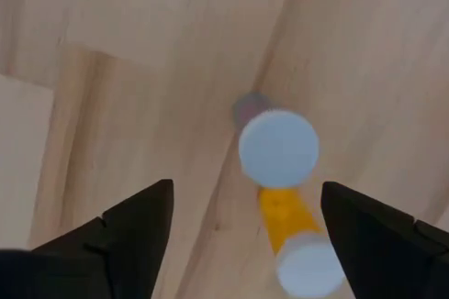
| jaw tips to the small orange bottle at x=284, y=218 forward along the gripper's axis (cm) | 1.7 |
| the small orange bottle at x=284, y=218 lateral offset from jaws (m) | 0.016 to the right |
